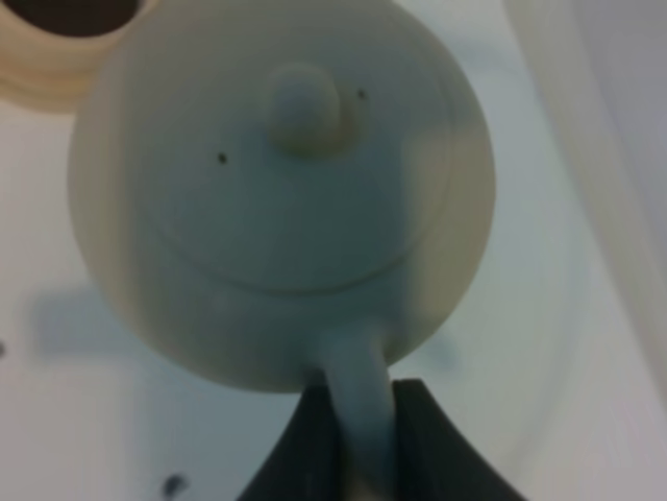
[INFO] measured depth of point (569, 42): 33.6 cm
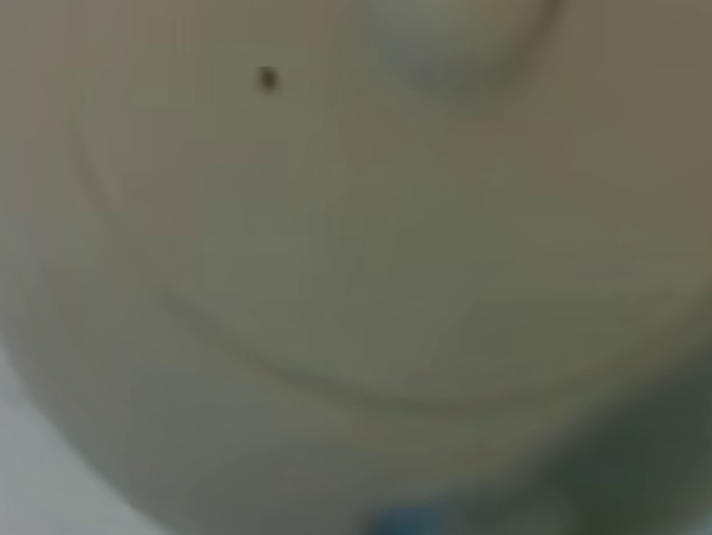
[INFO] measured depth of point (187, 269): 16.9 cm
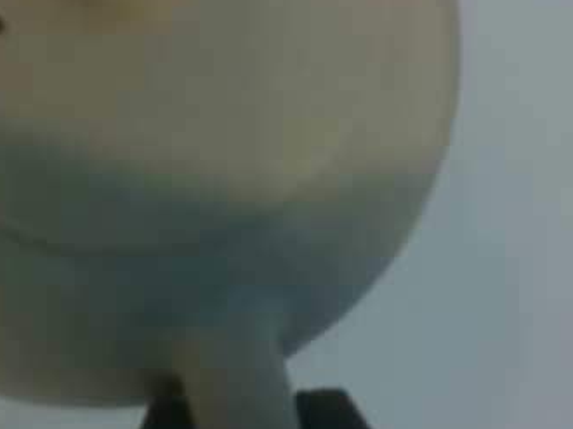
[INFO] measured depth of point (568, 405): 45.0 cm
